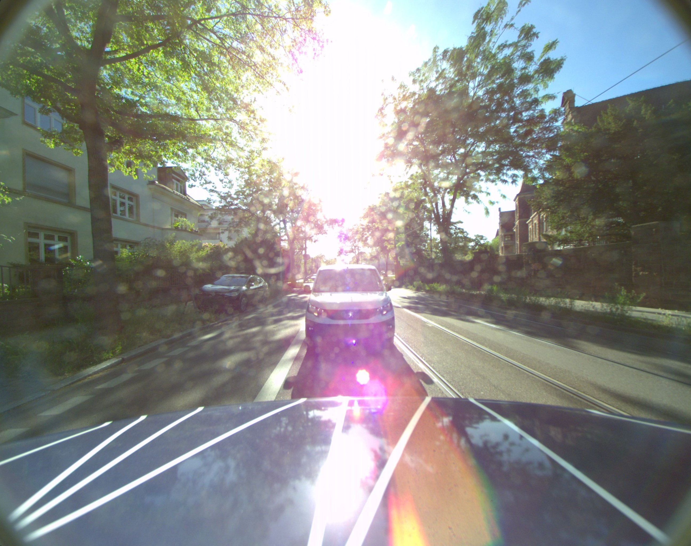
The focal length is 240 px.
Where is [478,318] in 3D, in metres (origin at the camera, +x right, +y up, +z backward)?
(4.69, -1.52, -8.68)

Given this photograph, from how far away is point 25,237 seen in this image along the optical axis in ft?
34.2

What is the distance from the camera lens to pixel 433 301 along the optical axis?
13.6 m

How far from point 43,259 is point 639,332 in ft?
71.1

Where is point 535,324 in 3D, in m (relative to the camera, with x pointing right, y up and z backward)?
(5.91, -1.51, -7.60)

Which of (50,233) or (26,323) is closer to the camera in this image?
(26,323)

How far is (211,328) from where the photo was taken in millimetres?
7849

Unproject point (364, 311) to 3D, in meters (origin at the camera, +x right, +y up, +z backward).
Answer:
(0.32, -0.65, -4.43)

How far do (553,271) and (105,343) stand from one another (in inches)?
645

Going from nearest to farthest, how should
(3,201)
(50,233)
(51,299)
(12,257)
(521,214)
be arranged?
(51,299) < (3,201) < (12,257) < (50,233) < (521,214)

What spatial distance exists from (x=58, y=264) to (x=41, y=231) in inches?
61.1

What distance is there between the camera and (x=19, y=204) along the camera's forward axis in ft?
33.6

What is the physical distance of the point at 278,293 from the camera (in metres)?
17.0

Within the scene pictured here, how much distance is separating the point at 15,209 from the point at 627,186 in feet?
90.5

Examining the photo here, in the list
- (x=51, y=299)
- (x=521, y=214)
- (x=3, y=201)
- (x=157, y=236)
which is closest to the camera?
(x=51, y=299)

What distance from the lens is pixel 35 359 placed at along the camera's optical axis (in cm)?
453

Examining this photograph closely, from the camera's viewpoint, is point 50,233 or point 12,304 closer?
point 12,304

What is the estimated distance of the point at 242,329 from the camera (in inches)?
305

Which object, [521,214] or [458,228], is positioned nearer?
[458,228]

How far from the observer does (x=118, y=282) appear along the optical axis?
1200 centimetres

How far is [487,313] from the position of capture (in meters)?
9.69

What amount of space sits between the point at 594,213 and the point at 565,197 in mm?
1610

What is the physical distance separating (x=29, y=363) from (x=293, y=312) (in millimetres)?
7380
